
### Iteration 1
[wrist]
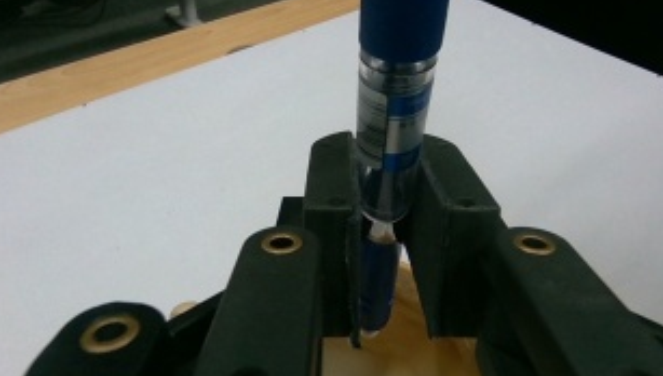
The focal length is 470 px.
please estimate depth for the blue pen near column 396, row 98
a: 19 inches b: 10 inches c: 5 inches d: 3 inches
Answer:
d
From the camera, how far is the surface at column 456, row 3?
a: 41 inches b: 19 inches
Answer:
b
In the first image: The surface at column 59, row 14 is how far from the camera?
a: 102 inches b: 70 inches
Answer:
b
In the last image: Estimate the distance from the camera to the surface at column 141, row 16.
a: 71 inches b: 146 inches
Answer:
a

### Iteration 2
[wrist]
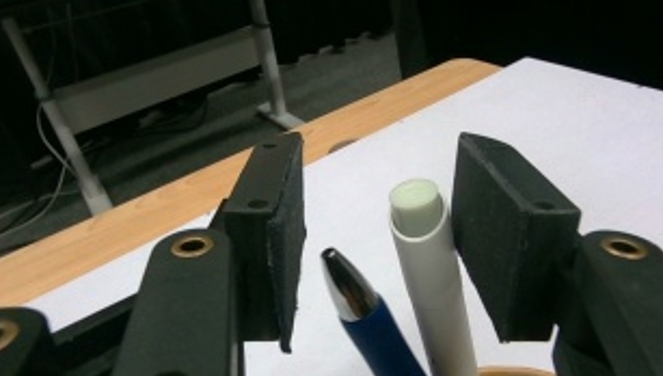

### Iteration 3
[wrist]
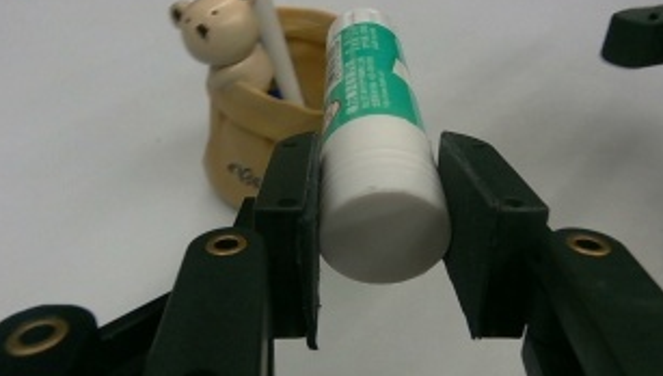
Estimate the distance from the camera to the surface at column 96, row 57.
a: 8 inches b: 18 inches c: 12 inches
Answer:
c
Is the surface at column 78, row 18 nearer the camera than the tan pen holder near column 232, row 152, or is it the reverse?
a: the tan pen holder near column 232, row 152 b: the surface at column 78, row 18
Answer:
a
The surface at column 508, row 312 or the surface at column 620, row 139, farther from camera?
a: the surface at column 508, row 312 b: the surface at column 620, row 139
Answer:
b

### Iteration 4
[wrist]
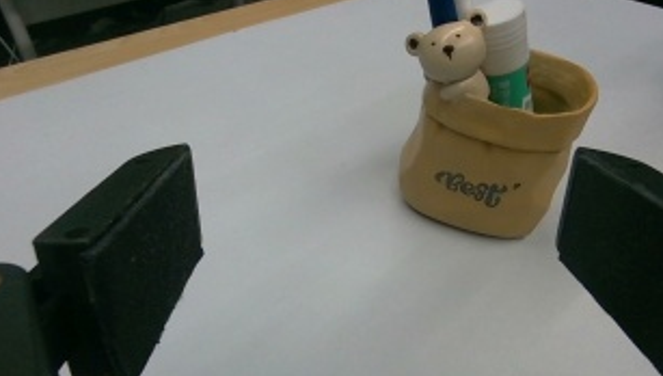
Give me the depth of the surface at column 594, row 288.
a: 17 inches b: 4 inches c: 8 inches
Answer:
b
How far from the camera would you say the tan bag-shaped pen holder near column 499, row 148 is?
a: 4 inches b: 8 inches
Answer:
b
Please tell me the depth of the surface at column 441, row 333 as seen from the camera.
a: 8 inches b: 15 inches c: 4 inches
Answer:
a
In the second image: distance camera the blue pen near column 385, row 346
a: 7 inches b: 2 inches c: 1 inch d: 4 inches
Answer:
d
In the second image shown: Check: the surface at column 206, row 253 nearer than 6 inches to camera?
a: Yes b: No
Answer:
a
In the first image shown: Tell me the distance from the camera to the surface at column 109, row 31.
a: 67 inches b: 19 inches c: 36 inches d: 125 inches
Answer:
a
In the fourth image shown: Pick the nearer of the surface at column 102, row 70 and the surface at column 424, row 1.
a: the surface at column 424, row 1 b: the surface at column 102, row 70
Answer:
b
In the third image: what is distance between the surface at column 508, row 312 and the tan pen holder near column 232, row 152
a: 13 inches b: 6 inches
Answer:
b
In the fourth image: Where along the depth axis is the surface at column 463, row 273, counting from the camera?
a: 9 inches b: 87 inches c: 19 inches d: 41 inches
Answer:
a
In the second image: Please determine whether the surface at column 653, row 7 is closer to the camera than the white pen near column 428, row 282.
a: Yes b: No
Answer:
b
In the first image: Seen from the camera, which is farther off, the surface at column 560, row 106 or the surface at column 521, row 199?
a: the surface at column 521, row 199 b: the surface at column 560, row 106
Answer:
b
